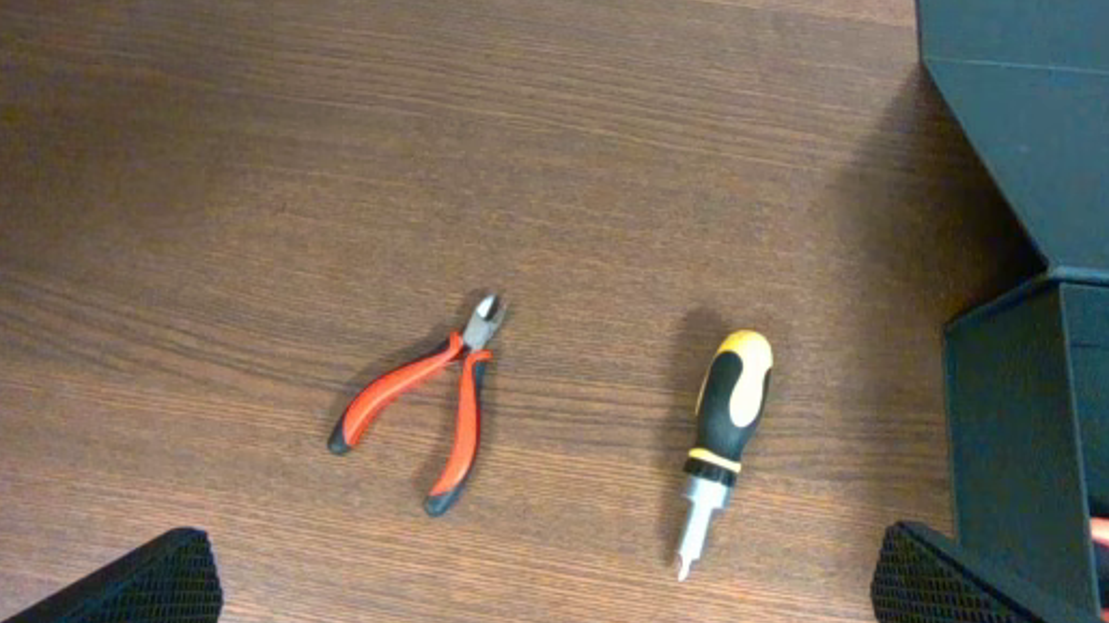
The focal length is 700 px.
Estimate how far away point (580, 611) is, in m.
0.32
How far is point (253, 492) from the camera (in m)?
0.34
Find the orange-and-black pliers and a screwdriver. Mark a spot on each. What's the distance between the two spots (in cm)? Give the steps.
Orange-and-black pliers: at (466, 345), depth: about 35.0 cm
Screwdriver: at (733, 393), depth: about 32.4 cm
Offset in the image plane: about 12.8 cm
Depth offset = 35.0 - 32.4 = 2.6 cm
Total distance = sqrt(offset in the image plane^2 + depth offset^2) = sqrt(12.8^2 + 2.6^2) = 13.1 cm
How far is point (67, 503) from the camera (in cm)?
33.4
